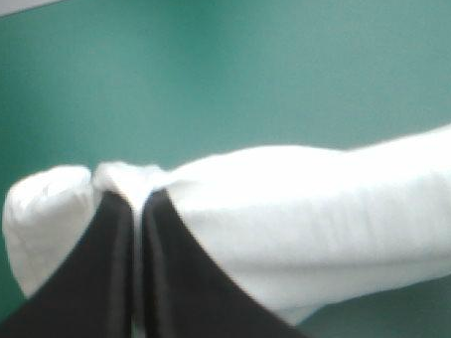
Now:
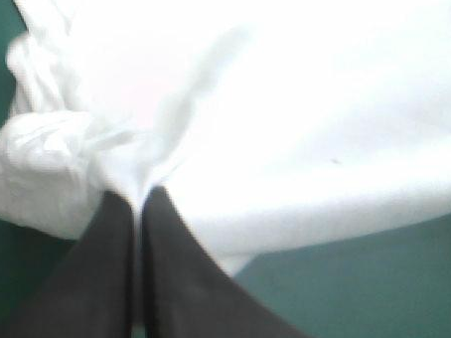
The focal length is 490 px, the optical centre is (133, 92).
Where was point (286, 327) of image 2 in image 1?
on the gripper
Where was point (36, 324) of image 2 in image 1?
on the gripper
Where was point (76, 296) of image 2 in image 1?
on the gripper
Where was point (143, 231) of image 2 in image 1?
on the gripper
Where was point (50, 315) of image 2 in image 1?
on the gripper
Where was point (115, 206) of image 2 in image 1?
on the gripper
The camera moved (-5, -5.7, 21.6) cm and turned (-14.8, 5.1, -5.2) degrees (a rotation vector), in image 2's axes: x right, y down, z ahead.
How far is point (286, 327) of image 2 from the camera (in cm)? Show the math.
In image 1: it moves with the camera, so can't triangulate
Depth by eye ≈ 6.4 cm
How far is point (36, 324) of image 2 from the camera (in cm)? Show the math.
In image 1: it moves with the camera, so can't triangulate
Depth by eye ≈ 6.5 cm
